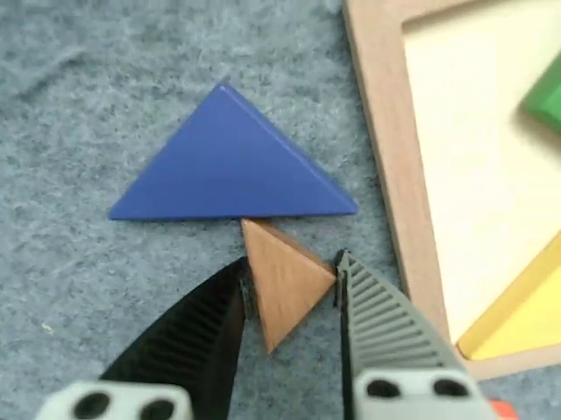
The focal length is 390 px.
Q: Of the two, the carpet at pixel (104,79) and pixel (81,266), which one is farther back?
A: pixel (81,266)
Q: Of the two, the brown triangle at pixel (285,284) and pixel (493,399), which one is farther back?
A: pixel (493,399)
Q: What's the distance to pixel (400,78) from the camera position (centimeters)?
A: 9.0 cm
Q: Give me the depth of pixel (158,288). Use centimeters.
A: 12.5 cm
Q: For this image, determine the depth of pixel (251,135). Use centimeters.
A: 9.4 cm
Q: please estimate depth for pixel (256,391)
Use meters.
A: 0.143 m
